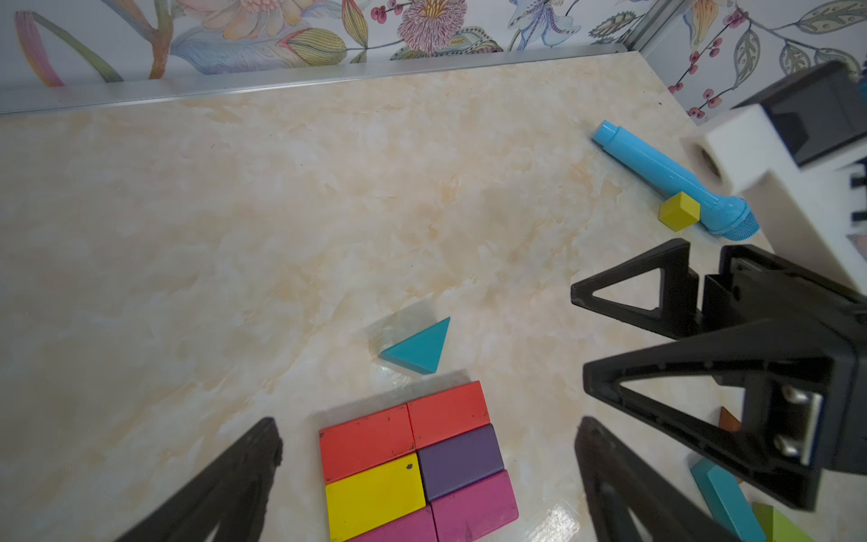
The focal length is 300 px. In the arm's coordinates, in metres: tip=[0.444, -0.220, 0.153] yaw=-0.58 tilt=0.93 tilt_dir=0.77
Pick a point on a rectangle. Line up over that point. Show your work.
Rectangle: pixel (380, 493)
Spot straight below the gripper: (376, 423)
Gap right in the picture ≈ 0.006 m
Gap up in the picture ≈ -0.038 m
Picture right, in the arm's axes = (cos(yaw), sin(yaw)) = (cos(-0.58), sin(-0.58)) = (0.836, -0.548)
Picture up, in the arm's axes = (-sin(yaw), cos(yaw)) = (0.548, 0.836)
Move = gap right × picture right + gap up × picture up = 0.006 × (0.836, -0.548) + (-0.038) × (0.548, 0.836) = (-0.016, -0.035) m
Goal = tip + move = (0.444, -0.220) + (-0.016, -0.035) = (0.428, -0.255) m
Length of the move = √((-0.016)² + (-0.035)²) = 0.038 m
Lined up before the move (within 0.02 m)? 0.038 ≥ 0.02, so no
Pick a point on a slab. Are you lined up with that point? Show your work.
Slab: pixel (462, 460)
Spot straight below the gripper: (376, 423)
Gap right in the picture ≈ 0.062 m
Gap up in the picture ≈ -0.022 m
Picture right, in the arm's axes = (cos(yaw), sin(yaw)) = (cos(-0.58), sin(-0.58)) = (0.836, -0.548)
Picture up, in the arm's axes = (-sin(yaw), cos(yaw)) = (0.548, 0.836)
Move = gap right × picture right + gap up × picture up = 0.062 × (0.836, -0.548) + (-0.022) × (0.548, 0.836) = (0.040, -0.052) m
Goal = tip + move = (0.444, -0.220) + (0.040, -0.052) = (0.484, -0.272) m
Length of the move = √(0.040² + (-0.052)²) = 0.066 m
Lined up (within 0.02 m)? 0.066 ≥ 0.02, so no
